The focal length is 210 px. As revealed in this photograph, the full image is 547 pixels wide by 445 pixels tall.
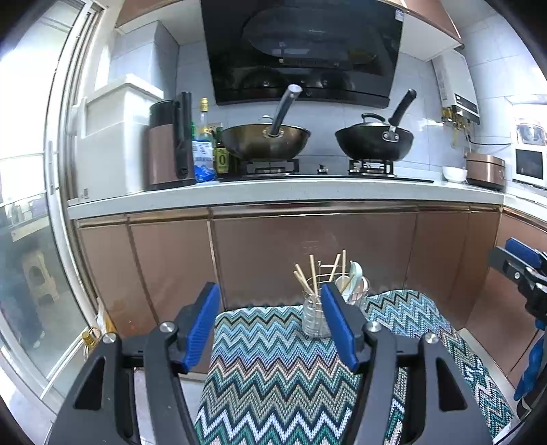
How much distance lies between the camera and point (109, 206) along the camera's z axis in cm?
47.1

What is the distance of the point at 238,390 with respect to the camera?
0.305 m

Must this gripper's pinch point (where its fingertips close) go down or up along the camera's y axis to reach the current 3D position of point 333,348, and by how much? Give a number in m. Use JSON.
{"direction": "down", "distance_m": 0.225}

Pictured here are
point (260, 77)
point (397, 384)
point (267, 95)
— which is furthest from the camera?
point (267, 95)

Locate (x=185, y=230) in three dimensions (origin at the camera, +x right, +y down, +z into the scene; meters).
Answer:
(-0.216, 0.001, 0.502)

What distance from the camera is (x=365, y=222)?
498mm

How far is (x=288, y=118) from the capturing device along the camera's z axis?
0.940 metres

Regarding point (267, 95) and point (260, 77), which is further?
point (267, 95)

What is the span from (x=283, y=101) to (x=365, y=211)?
13.06 inches

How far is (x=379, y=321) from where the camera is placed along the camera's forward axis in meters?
0.448

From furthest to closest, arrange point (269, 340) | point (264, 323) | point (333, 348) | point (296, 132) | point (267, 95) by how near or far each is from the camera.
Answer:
point (267, 95)
point (296, 132)
point (264, 323)
point (269, 340)
point (333, 348)

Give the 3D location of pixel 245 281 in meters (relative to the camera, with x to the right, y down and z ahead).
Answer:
(-0.068, 0.136, 0.547)

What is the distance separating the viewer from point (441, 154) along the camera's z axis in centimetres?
96.1

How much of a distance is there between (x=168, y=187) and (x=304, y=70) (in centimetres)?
77.9

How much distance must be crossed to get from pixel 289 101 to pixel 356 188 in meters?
0.256

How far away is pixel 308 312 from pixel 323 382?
0.155 meters

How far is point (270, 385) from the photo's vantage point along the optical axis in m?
0.318

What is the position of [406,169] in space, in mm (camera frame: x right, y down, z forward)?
(795, -355, 1005)

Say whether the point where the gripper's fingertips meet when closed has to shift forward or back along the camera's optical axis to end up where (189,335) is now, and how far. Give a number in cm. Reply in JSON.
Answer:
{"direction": "back", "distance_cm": 5.7}

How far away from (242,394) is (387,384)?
369 millimetres

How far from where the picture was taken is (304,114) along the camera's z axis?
93.2cm

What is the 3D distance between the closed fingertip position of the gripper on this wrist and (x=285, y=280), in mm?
428

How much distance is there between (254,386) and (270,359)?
0.250 feet

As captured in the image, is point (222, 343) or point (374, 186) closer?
point (222, 343)

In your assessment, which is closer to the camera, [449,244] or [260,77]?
[449,244]

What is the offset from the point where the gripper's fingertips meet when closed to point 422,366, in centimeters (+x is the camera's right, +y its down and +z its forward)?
(5.7, 1.6, -8.0)

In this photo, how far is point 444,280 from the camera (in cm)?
57.0
